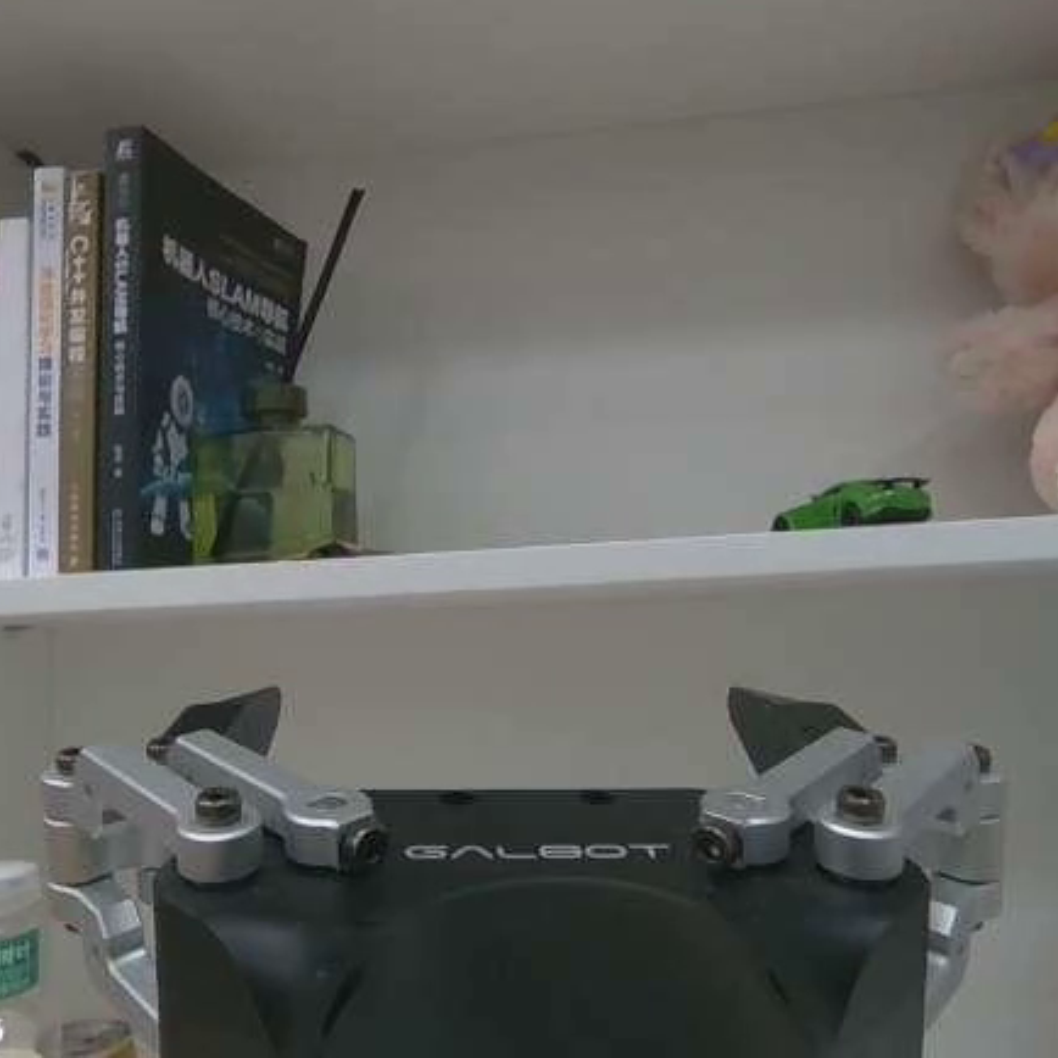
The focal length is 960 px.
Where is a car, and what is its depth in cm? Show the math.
Location: (854, 500)
Edge pixels: (791, 508), (933, 498)
Size in the image = √((933 − 791)² + (508 − 498)²) = 142 px
Real size ≈ 6.4 cm
Depth = focal length × real size ÷ size in the image = 960 × 6.4 ÷ 142 = 43.3 cm
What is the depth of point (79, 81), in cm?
61.4
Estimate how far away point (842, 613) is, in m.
0.622
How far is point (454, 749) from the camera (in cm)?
64.7
